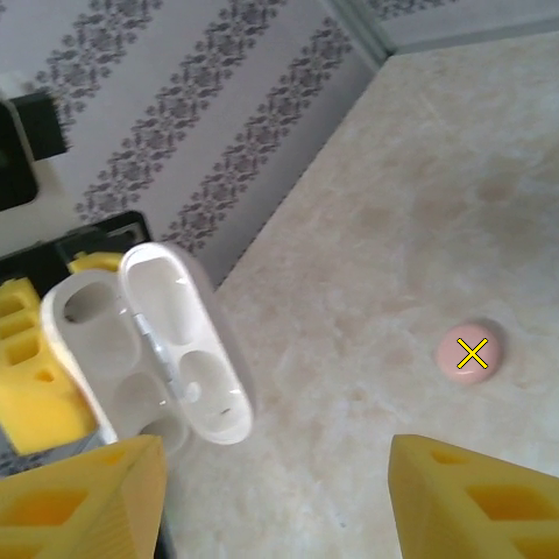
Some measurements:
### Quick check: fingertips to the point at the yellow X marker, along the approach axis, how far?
approximately 22.2cm

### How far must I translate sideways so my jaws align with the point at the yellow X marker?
right: 15.1cm

